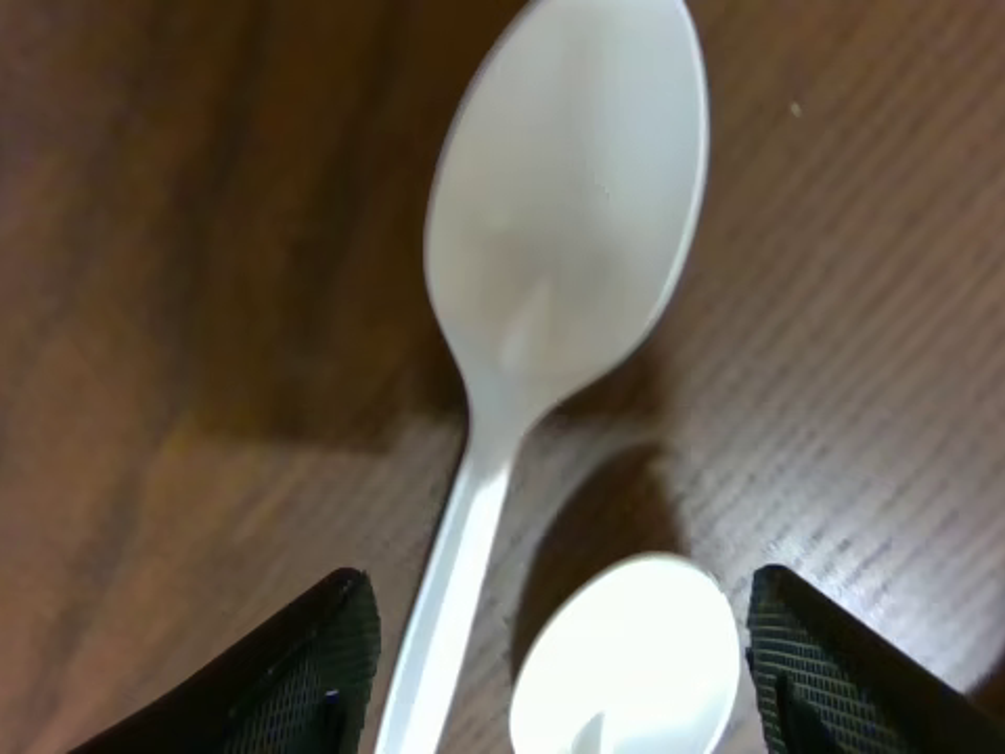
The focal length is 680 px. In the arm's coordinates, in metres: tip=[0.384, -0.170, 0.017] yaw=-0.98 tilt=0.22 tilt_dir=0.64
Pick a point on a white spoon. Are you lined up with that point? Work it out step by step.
White spoon: pixel (629, 673)
Going straight down, the gripper lands at: (552, 535)
Error right in the picture ≈ 0.014 m
Error up in the picture ≈ -0.025 m
Picture right, in the arm's axes = (cos(yaw), sin(yaw)) = (cos(-0.98), sin(-0.98)) = (0.557, -0.830)
Picture up, in the arm's axes = (-sin(yaw), cos(yaw)) = (0.830, 0.557)
Move = error right × picture right + error up × picture up = 0.014 × (0.557, -0.830) + (-0.025) × (0.830, 0.557) = (-0.013, -0.026) m
New position = tip + move = (0.384, -0.170) + (-0.013, -0.026) = (0.371, -0.196) m
Distance to move = √((-0.013)² + (-0.026)²) = 0.029 m
Lined up (within 0.02 m)? 0.029 ≥ 0.02, so no
